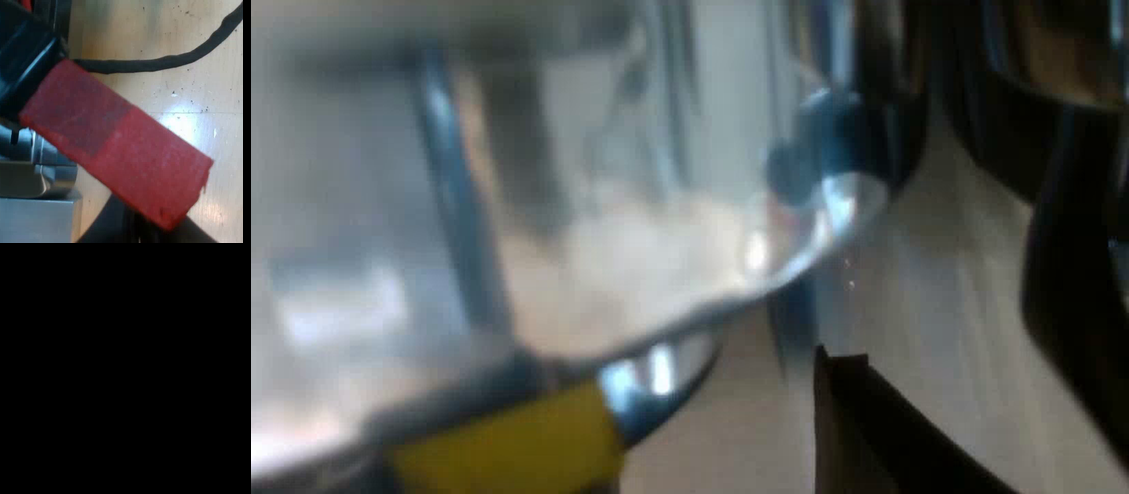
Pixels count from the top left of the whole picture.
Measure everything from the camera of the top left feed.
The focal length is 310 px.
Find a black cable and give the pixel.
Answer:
[173,60]

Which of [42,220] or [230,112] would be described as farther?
[230,112]

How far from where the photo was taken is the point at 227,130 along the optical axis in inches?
10.58

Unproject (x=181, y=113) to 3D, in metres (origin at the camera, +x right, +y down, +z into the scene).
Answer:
(0.053, -0.007, 0.271)

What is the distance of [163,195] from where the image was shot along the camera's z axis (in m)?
0.074

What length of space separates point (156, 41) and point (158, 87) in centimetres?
4.3

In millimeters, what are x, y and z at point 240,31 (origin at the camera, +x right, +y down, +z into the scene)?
(110, -83, 286)

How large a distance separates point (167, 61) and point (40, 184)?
0.155m

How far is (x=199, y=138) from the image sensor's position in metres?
0.267

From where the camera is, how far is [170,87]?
275mm

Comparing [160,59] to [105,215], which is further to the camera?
[160,59]

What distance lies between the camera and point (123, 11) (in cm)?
28.8

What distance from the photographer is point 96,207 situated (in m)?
0.255

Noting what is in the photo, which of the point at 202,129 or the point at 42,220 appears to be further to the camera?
the point at 202,129

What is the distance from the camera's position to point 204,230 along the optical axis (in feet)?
0.827

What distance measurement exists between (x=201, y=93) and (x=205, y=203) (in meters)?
0.095

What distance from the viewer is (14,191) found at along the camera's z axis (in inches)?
8.12

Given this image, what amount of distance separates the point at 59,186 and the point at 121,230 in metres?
0.147
